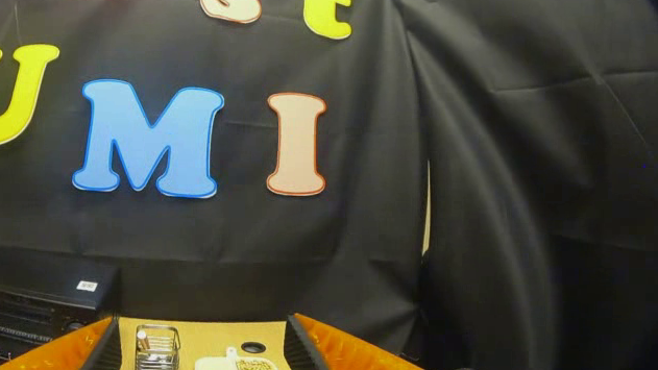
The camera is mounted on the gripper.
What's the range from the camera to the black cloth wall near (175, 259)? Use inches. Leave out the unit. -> 27.3
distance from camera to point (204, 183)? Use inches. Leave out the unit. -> 28.7
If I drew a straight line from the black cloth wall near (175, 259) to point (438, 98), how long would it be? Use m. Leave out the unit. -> 0.902
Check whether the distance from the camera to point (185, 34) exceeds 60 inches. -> nope
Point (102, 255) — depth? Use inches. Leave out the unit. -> 24.2
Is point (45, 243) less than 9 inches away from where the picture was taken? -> nope
